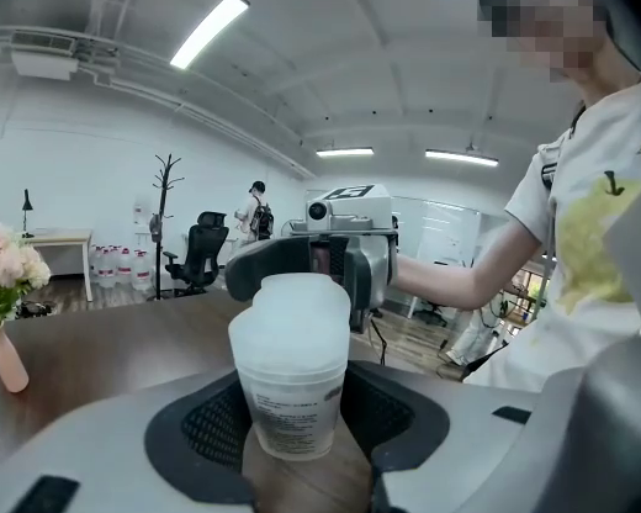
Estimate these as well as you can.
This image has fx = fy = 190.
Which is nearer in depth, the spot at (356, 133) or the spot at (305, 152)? The spot at (356, 133), by the look of it.
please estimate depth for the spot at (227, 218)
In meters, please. Approximately 3.38 meters.
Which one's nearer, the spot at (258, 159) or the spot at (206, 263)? Should be the spot at (206, 263).
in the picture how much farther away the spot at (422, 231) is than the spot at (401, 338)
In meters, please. I'd say 1.48 meters.
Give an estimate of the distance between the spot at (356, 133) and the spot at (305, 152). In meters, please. 1.50 meters or so.
